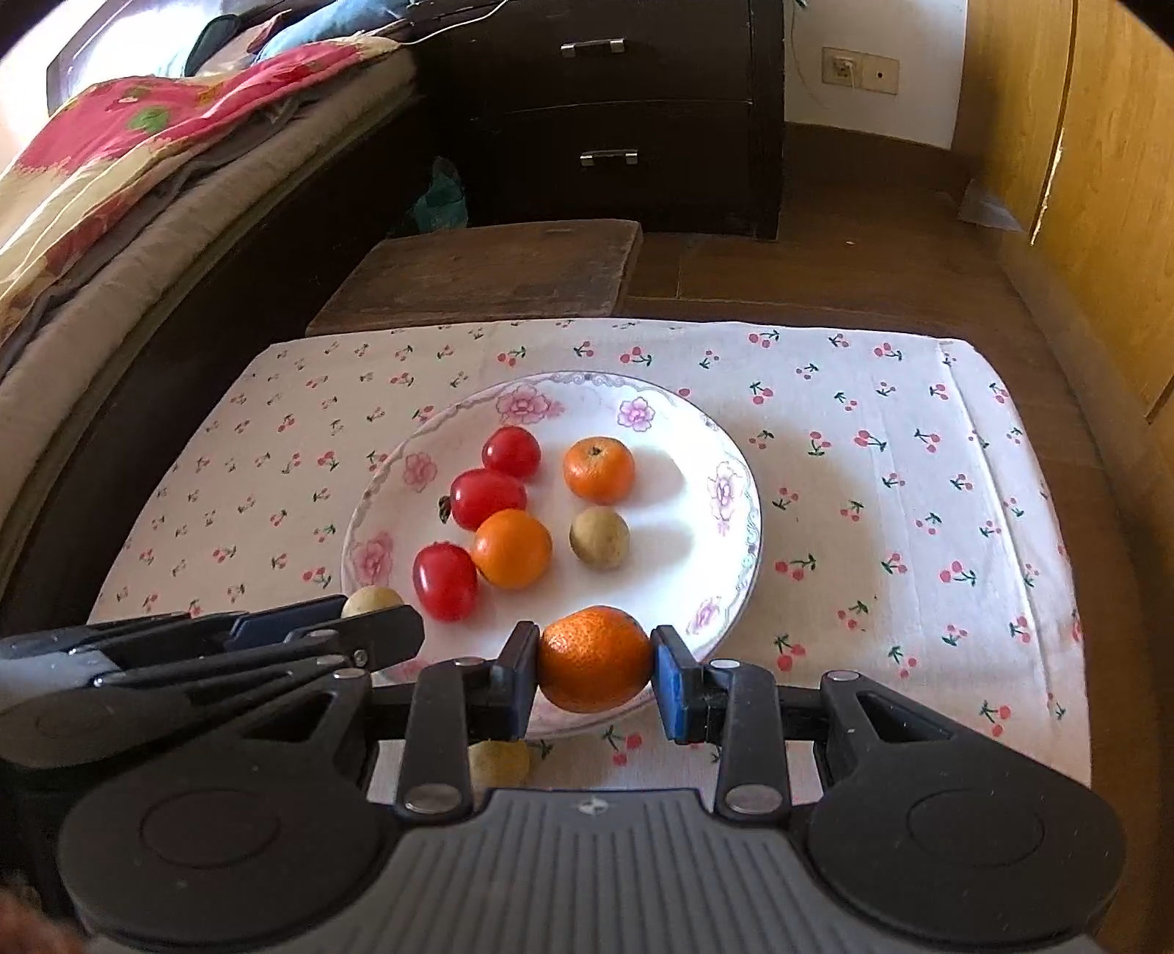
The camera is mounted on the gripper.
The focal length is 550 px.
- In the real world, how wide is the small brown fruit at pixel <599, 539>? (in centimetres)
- Around 2.6 centimetres across.
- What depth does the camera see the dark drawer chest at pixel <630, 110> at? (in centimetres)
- Its depth is about 67.1 centimetres.
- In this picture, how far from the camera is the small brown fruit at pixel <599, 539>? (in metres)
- The camera is 0.229 metres from the small brown fruit at pixel <599, 539>.
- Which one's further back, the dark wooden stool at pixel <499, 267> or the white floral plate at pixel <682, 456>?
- I'd go with the dark wooden stool.
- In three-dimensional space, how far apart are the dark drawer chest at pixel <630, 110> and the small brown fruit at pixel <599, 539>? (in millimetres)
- Just about 766 millimetres.
